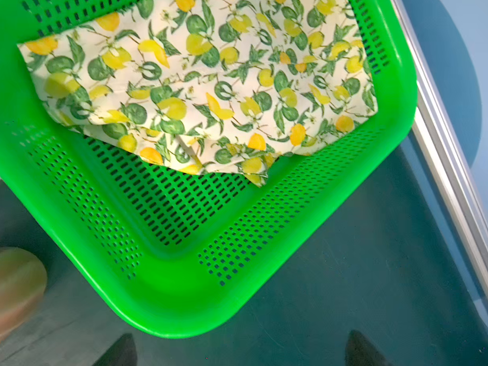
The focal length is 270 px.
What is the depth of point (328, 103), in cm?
31.6
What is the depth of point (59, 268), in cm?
24.8
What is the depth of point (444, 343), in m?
0.467
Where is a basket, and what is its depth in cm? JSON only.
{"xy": [175, 242], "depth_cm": 28.8}
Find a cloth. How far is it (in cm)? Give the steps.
Pixel: (220, 77)
Edge pixels: (91, 136), (354, 20)
Span in pixels = √((354 - 91)² + (136 - 20)²) = 287 px
Actual span ≈ 30.3 cm
Depth = focal length · actual span / span in pixels = 270 · 30.3 / 287 = 28.5 cm
